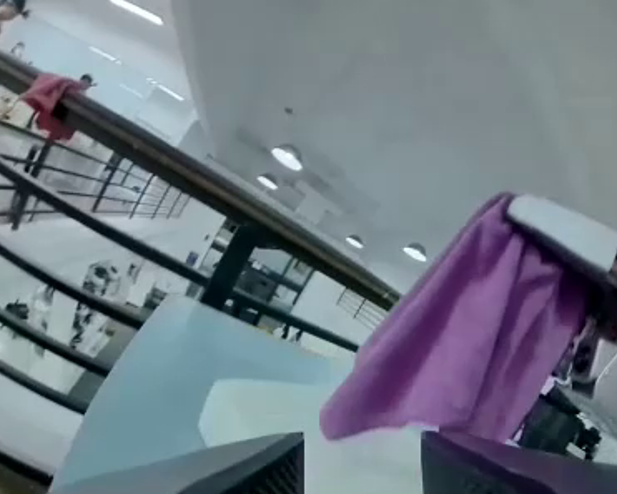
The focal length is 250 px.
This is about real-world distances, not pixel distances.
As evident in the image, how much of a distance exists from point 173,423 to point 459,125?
10.524 feet

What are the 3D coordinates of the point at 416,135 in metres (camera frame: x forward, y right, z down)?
(2.922, 1.265, -1.447)

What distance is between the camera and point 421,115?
264.5 cm

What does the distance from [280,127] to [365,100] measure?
174.1cm

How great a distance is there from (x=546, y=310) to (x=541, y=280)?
0.065 ft

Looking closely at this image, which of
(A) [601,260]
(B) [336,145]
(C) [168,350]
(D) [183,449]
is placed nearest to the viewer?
(A) [601,260]

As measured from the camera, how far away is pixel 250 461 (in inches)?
2.23

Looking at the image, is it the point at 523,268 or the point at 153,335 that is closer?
the point at 523,268

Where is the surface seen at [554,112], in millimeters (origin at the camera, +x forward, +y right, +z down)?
(1538, 2060, -1390)

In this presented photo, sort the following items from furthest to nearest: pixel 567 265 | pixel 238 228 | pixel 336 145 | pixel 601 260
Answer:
pixel 336 145 → pixel 238 228 → pixel 567 265 → pixel 601 260

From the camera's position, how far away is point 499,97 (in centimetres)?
185.9

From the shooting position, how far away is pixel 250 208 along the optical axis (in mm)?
645

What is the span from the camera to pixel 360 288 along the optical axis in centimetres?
76.5

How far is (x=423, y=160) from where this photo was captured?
315.3 centimetres

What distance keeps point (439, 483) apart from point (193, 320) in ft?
1.483

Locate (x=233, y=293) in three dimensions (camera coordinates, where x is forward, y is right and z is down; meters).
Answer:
(0.675, -0.202, 0.119)

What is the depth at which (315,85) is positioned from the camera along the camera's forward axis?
3.142 m

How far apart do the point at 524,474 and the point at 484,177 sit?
3468 mm

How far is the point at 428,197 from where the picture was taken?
3615 mm

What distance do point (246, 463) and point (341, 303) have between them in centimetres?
659.2

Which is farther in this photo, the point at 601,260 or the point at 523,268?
the point at 523,268

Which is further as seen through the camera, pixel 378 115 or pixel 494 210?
pixel 378 115

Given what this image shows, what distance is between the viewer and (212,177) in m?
0.616
